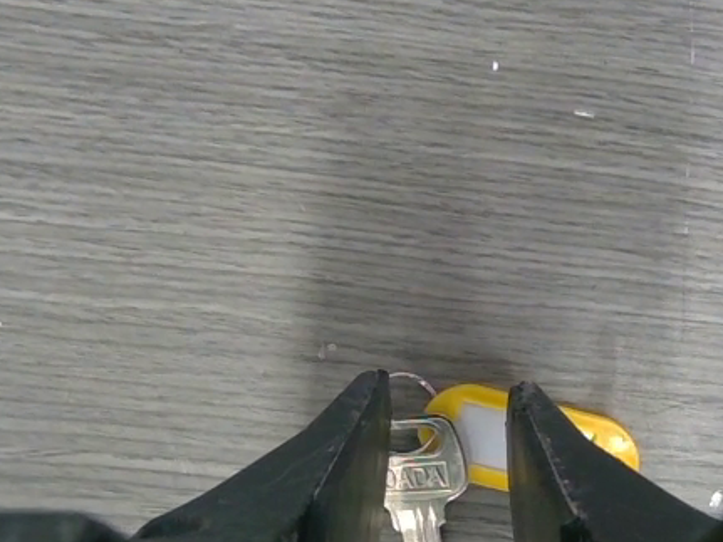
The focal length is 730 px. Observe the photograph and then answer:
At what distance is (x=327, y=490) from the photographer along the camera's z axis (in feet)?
0.292

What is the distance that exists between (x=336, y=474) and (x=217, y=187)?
8.8 cm

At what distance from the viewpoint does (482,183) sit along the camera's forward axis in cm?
15.9

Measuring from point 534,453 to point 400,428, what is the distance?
5.6 centimetres

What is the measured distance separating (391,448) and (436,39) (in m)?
0.090

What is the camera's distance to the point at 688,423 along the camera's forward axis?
0.505 ft

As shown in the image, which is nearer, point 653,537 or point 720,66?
point 653,537

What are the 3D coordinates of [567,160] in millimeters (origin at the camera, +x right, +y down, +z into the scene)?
(46, -24, 156)

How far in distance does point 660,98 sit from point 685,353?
0.057 meters

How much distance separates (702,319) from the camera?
0.503 feet

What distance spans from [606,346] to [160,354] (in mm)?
99

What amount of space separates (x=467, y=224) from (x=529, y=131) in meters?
0.024

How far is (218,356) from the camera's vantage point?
16.6 cm

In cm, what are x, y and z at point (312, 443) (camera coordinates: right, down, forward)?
(-0.7, 2.6, 10.8)

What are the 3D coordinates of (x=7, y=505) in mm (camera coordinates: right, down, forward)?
(-79, 53, 171)

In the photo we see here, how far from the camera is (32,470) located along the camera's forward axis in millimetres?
171

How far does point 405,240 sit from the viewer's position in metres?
0.161

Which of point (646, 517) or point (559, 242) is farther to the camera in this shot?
point (559, 242)

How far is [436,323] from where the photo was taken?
16.0cm

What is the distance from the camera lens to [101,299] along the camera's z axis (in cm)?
16.8

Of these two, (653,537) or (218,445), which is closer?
(653,537)
